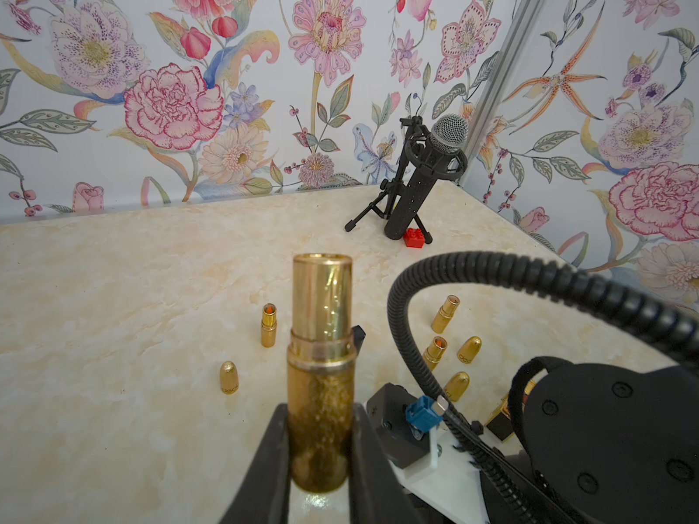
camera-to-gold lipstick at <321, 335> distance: 0.079 m
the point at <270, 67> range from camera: 0.512 m
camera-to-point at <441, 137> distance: 0.432 m
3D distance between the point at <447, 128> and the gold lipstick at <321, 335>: 0.420 m
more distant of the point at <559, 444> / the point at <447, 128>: the point at <447, 128>
